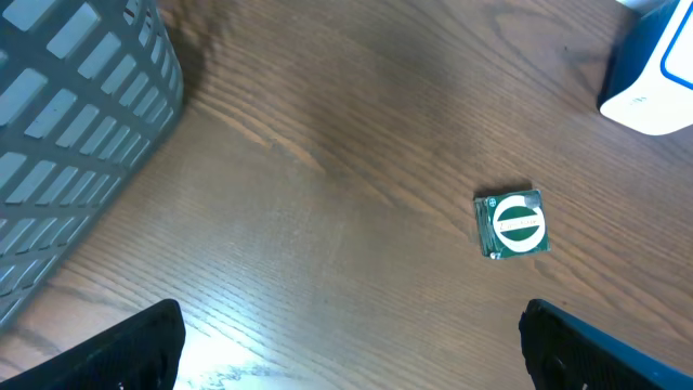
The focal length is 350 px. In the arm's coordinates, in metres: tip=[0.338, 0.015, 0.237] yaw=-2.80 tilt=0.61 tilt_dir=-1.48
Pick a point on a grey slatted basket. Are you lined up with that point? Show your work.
Grey slatted basket: pixel (92, 75)
Spot straight below the gripper: (302, 265)
Offset right in the image: about -0.114 m
Offset up in the image: about 0.102 m
Image right, in the arm's axes = (cos(yaw), sin(yaw)) = (cos(-2.80), sin(-2.80)) = (-0.942, -0.335)
Image up, in the arm's axes = (-sin(yaw), cos(yaw)) = (0.335, -0.942)
Move = offset right * image right + offset up * image up = -0.114 * (-0.942, -0.335) + 0.102 * (0.335, -0.942) = (0.142, -0.058) m
New position = tip + move = (0.338, 0.015) + (0.142, -0.058) = (0.480, -0.043) m
Distance to move = sqrt(0.142^2 + (-0.058)^2) = 0.153 m
Lined up (within 0.02 m)? 0.153 >= 0.02, so no
